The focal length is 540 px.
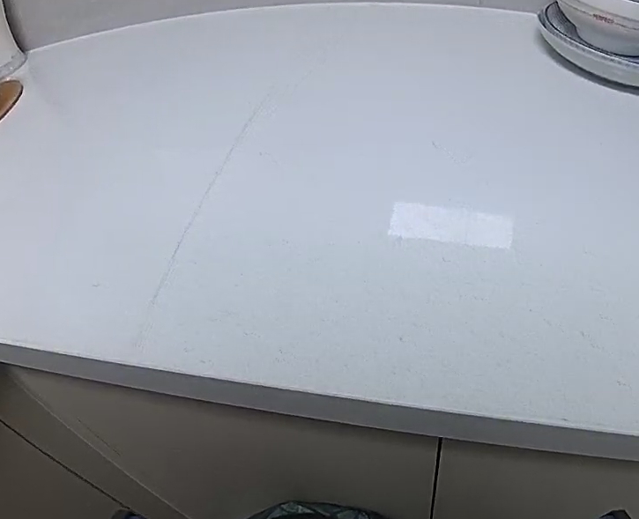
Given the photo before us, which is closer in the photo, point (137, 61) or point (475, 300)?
point (475, 300)

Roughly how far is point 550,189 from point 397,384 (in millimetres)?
202

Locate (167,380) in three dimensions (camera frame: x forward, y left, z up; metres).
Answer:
(0.325, 0.096, -0.072)

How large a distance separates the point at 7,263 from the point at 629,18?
1.944 feet

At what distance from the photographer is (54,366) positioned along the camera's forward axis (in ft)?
1.175

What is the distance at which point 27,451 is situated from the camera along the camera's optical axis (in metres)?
0.494

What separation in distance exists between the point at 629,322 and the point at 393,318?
146 mm

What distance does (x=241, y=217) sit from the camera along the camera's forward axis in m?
0.407

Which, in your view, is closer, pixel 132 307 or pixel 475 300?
pixel 475 300

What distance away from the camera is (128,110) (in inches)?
22.76

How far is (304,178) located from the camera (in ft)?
1.398

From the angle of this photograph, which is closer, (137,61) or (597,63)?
(597,63)

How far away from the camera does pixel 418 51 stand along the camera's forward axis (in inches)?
22.20

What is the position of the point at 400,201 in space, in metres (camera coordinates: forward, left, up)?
(0.391, -0.058, 0.043)

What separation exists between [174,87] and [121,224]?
0.234 metres

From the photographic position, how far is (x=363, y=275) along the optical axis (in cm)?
34.7

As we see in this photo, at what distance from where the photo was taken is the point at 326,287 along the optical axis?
0.344 metres

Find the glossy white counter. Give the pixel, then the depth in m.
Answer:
(364, 191), 0.404 m
